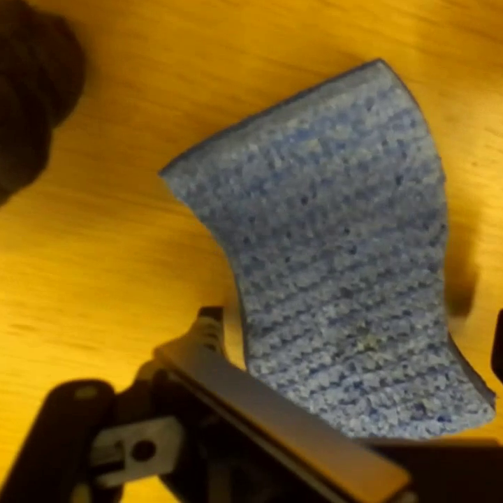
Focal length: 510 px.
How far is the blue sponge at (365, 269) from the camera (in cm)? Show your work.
Real span ≈ 6.2 cm
Endpoints: (243, 325), (447, 233)
Span in pixels = √((447 - 243)² + (325 - 233)²) = 224 px
Depth = focal length · real span / span in pixels = 510 · 6.2 / 224 = 14.1 cm
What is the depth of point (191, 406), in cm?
10.2
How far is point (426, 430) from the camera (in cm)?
15.7
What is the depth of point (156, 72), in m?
0.134
